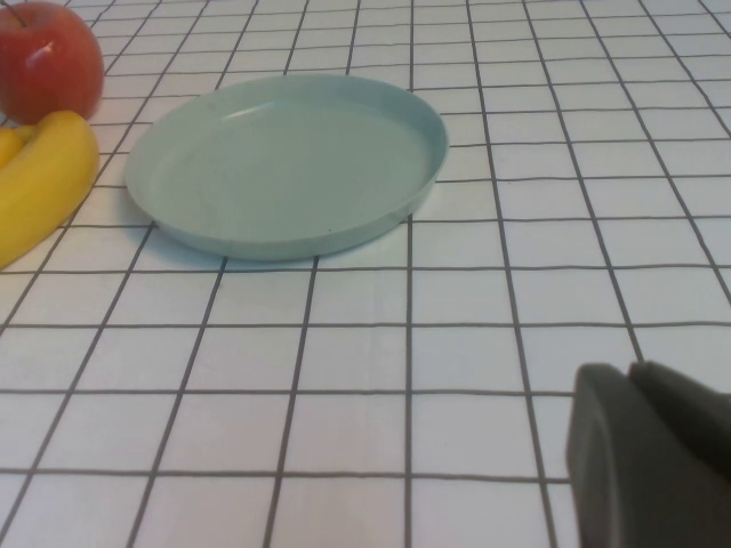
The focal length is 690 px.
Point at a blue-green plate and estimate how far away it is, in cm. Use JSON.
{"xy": [280, 168], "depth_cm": 41.7}
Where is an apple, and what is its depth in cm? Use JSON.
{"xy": [51, 65], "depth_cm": 42.3}
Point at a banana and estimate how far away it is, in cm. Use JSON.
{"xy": [47, 179], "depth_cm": 37.0}
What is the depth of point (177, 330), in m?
0.320
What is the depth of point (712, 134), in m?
0.427
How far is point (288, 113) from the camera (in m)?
0.467
